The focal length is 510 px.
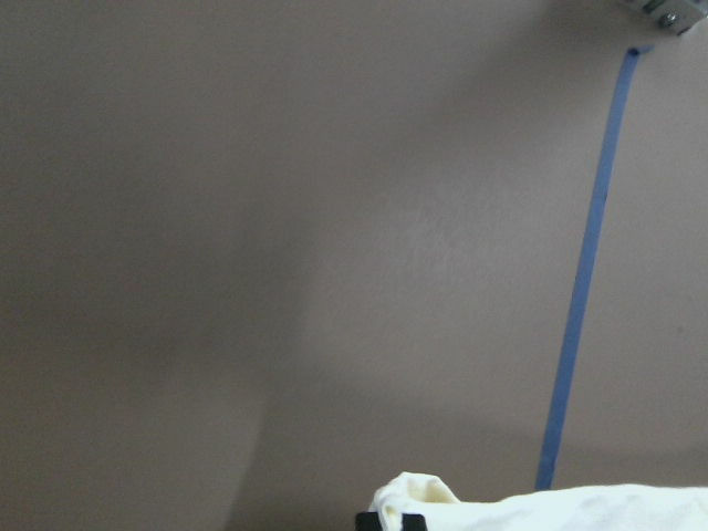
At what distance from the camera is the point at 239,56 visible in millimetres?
239

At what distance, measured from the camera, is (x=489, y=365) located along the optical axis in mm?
253

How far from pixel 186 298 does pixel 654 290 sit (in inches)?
10.17

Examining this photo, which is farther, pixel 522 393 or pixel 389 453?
pixel 522 393

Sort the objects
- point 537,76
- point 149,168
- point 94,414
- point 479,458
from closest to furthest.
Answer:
1. point 94,414
2. point 149,168
3. point 479,458
4. point 537,76

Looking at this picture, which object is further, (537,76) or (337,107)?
(537,76)

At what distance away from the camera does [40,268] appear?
196 millimetres

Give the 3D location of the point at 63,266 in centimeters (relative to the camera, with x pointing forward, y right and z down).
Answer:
(19.8, -11.2, -0.1)

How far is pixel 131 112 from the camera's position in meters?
0.22

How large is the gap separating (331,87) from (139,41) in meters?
0.09

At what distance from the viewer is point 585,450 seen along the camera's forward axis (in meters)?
0.26

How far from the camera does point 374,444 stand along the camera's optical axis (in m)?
0.23

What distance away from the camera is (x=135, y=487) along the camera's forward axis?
0.19m

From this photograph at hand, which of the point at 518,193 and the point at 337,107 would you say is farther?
the point at 518,193

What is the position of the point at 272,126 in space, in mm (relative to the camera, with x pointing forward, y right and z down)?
(238, -38, -66)

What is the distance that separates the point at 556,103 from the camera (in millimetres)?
300

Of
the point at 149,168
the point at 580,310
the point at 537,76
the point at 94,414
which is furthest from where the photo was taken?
the point at 537,76

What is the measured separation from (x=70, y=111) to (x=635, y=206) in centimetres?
30.1

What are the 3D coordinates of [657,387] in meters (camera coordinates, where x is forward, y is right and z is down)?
(0.286, 0.169, 0.066)

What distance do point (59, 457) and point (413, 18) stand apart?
0.26 metres

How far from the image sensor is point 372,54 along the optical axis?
26.4 cm

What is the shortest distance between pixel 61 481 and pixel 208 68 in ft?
0.59

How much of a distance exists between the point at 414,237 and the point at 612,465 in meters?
0.16
